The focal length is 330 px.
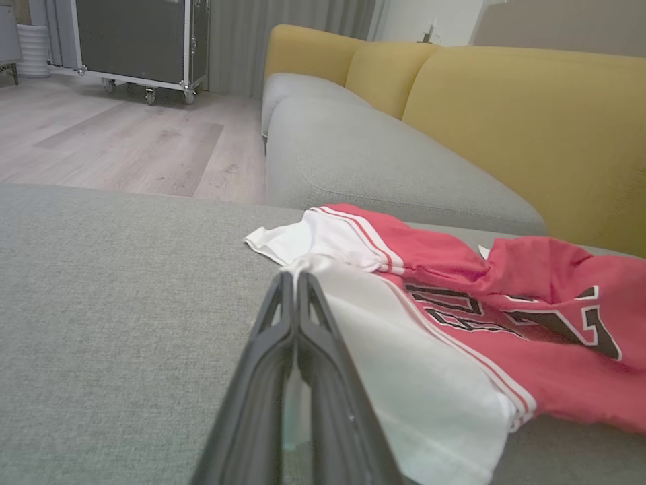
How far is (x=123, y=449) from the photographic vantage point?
130 millimetres

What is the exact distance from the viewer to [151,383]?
15.9 cm

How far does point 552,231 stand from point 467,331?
685mm

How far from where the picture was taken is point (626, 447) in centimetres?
19.5

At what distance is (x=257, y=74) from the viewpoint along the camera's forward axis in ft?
10.799

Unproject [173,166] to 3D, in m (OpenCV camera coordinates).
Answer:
(-0.657, -0.337, 1.400)

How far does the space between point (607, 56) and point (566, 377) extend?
3.026 feet

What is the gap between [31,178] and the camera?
3.448ft

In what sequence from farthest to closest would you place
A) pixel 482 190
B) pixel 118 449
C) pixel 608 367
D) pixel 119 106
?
pixel 119 106
pixel 482 190
pixel 608 367
pixel 118 449

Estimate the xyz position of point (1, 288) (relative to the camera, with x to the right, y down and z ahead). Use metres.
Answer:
(-0.208, 0.029, 0.188)

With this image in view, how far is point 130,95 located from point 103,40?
1.437ft

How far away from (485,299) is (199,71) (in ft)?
9.677

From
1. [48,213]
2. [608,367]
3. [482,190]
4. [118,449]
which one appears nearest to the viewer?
[118,449]

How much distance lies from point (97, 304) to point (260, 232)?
14.6 centimetres

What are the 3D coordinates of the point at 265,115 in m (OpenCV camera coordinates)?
(-0.321, -0.702, 1.820)

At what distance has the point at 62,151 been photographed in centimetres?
128.9

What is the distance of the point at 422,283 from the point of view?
0.261 m

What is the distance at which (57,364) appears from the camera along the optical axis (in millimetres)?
154

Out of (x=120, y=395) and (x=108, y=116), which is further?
(x=108, y=116)

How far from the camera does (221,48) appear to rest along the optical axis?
3121 millimetres

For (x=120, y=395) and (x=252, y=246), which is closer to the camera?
(x=120, y=395)
